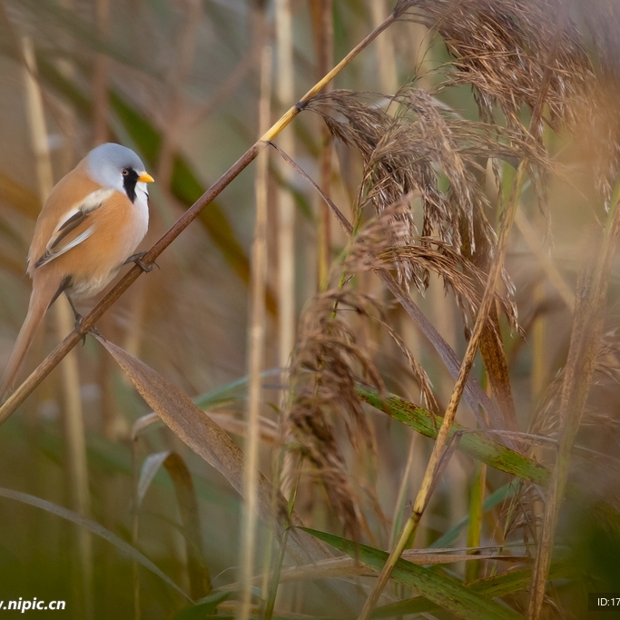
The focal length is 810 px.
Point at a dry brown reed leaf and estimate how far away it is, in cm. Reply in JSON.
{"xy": [209, 442], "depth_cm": 37.4}
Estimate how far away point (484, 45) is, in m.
0.384
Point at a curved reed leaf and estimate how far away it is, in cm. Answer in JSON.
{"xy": [82, 522], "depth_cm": 38.4}
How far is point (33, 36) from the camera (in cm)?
53.0
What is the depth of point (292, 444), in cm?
31.9
